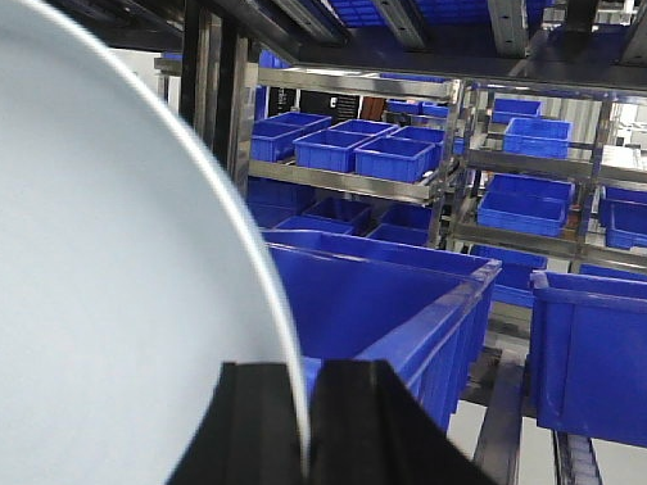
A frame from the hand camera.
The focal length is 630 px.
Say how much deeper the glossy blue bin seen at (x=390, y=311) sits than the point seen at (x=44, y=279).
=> 20.1 inches
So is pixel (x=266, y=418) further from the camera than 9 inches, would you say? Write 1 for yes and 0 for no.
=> 0
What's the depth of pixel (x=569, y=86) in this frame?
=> 37.6 inches
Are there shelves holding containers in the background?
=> Yes, there are.
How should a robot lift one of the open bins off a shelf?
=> Grip it firmly by the rim on opposite sides and keep it level while lifting.
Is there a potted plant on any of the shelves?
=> No, there isn't.
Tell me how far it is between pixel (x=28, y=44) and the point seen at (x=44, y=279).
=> 2.3 inches
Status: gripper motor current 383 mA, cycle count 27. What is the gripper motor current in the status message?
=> The gripper motor current is 383 mA.
